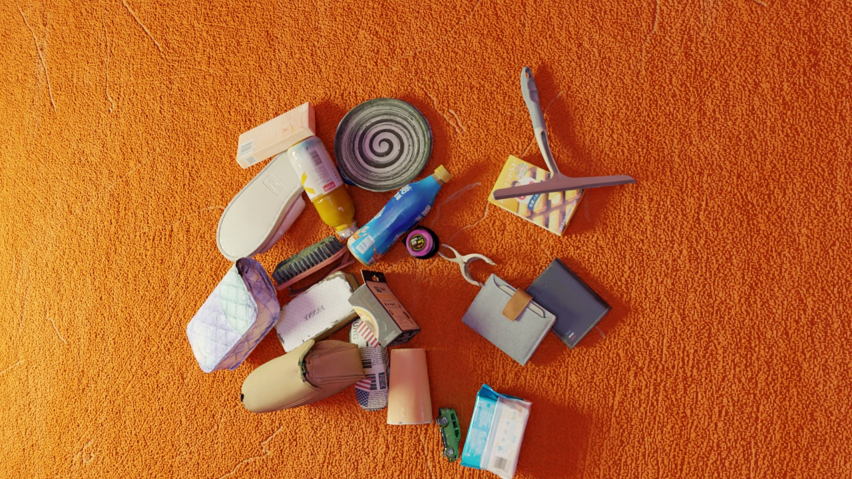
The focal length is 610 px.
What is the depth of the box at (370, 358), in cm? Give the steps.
Endpoints: (361, 319), (371, 411)
Physical size ≈ 16.3 cm
Size in pixels = √((371 − 361)² + (411 − 319)²) = 93 px
Distance = focal length × physical size / size in pixels = 610 × 16.3 / 93 = 106.9 cm
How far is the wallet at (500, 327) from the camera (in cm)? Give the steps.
Endpoints: (475, 296), (540, 342)
Physical size ≈ 13.2 cm
Size in pixels = √((540 − 475)² + (342 − 296)²) = 80 px
Distance = focal length × physical size / size in pixels = 610 × 13.2 / 80 = 100.7 cm
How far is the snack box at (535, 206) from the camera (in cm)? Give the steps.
Endpoints: (498, 177), (573, 213)
Physical size ≈ 14.1 cm
Size in pixels = √((573 − 498)² + (213 − 177)²) = 83 px
Distance = focal length × physical size / size in pixels = 610 × 14.1 / 83 = 103.6 cm
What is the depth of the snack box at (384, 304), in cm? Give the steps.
Endpoints: (362, 270), (408, 340)
Physical size ≈ 14.3 cm
Size in pixels = √((408 − 362)² + (340 − 270)²) = 84 px
Distance = focal length × physical size / size in pixels = 610 × 14.3 / 84 = 103.8 cm
